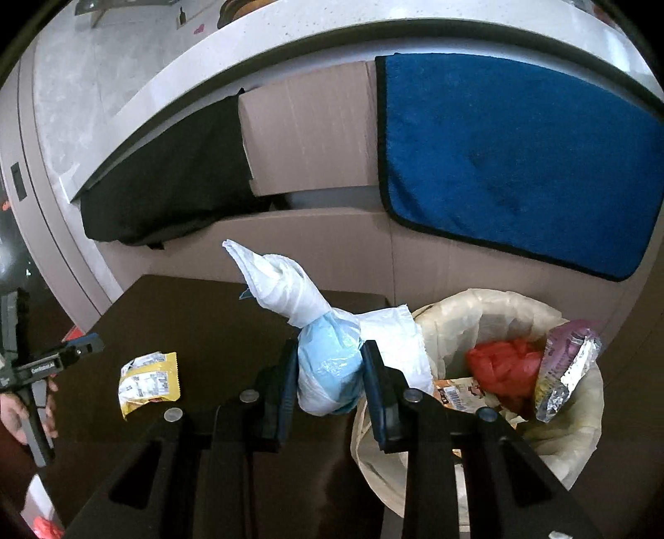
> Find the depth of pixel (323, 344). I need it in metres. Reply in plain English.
The z-distance from the camera to pixel (323, 344) is 0.106 metres.
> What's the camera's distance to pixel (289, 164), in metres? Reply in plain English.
The z-distance from the camera to pixel (289, 164) is 0.260 metres.
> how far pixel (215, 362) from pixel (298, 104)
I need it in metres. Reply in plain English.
From pixel (215, 362) to pixel (298, 104) it is 0.302 metres.
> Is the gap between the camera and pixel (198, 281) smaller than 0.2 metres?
No
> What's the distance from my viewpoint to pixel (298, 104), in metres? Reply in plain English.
The distance between the lens and pixel (298, 104) is 0.214 metres.
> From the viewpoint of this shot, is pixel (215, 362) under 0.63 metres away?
Yes
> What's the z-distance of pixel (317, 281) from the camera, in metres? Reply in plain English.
The scene depth at pixel (317, 281) is 0.352 metres.
